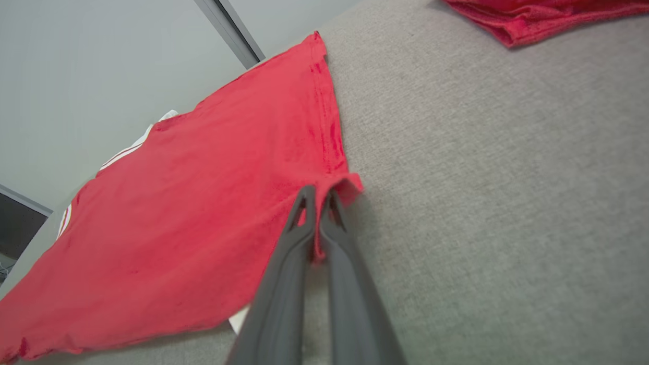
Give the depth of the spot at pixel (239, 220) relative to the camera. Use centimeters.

about 16.8cm

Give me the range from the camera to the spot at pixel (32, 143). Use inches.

about 29.2in

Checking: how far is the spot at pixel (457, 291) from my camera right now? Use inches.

about 4.3in

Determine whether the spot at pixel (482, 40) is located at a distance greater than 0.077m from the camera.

yes

